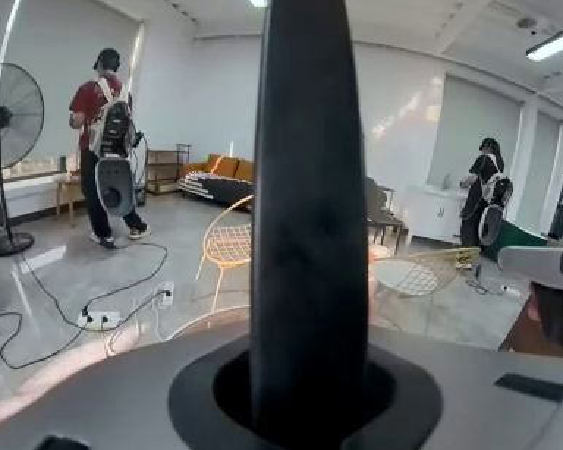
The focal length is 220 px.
Q1. From the camera's viewpoint, is the spot at (101,286) closer in than the spot at (420,62)?
1) Yes
2) No
A1. 1

Q2. Find the distance between the spot at (170,49) and the camera.
1) 1.60 metres
2) 4.63 metres
3) 2.72 metres
4) 0.94 metres
A2. 3

Q3. I wonder if the spot at (402,72) is further away from the camera than the spot at (235,142).
1) No
2) Yes
A3. 1

Q4. distance camera the spot at (211,208)
1) 0.71 metres
2) 3.07 metres
3) 1.48 metres
A4. 2

Q5. What's the camera's distance to the spot at (424,160)?
1) 5.61 metres
2) 2.72 metres
A5. 2

Q6. What's the straight distance from the spot at (170,49) over to the spot at (235,142)?
1) 1.92 metres
2) 3.49 metres
3) 1.06 metres
4) 6.35 metres
A6. 1

